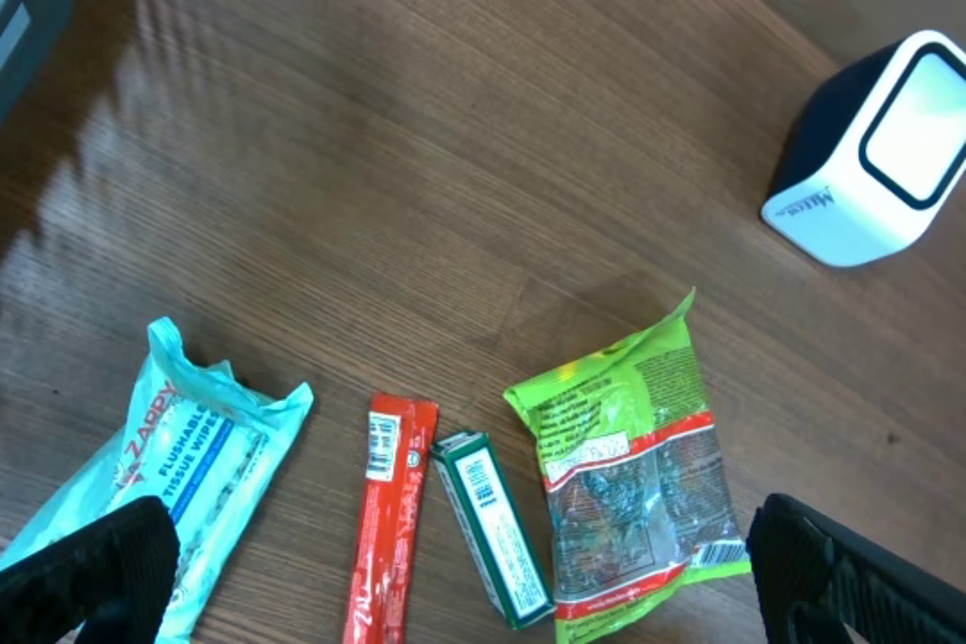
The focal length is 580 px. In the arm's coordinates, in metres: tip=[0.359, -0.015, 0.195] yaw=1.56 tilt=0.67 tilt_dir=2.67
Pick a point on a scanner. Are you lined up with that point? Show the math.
Scanner: pixel (886, 152)
Where the gripper would land if lowered vertically: (325, 442)
Offset right in the image ≈ 0.319 m
Offset up in the image ≈ 0.171 m
Image right, in the arm's axes = (cos(yaw), sin(yaw)) = (cos(1.56), sin(1.56)) = (0.011, 1.000)
Image up, in the arm's axes = (-sin(yaw), cos(yaw)) = (-1.000, 0.011)
Move = offset right × image right + offset up × image up = 0.319 × (0.011, 1.000) + 0.171 × (-1.000, 0.011) = (-0.167, 0.321) m
New position = tip + move = (0.359, -0.015) + (-0.167, 0.321) = (0.192, 0.306) m
Length of the move = √((-0.167)² + 0.321²) = 0.362 m
Lined up (within 0.02 m)? 0.362 ≥ 0.02, so no
